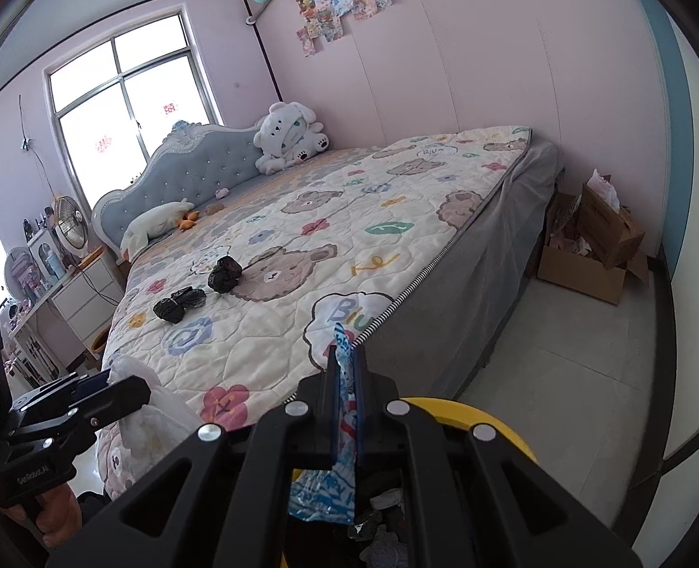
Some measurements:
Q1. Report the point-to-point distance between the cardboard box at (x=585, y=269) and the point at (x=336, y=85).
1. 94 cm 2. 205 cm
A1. 2.

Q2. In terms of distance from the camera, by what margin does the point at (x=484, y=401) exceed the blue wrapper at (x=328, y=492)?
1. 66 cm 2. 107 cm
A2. 1.

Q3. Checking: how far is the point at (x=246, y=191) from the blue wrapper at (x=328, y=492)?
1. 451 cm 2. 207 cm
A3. 2.

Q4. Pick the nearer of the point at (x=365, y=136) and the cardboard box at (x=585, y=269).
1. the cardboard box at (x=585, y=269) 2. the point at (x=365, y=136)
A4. 1.

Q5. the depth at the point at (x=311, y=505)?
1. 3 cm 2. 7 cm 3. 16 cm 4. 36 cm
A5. 2.

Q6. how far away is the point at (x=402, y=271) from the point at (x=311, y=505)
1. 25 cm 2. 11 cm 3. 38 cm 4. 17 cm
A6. 3.

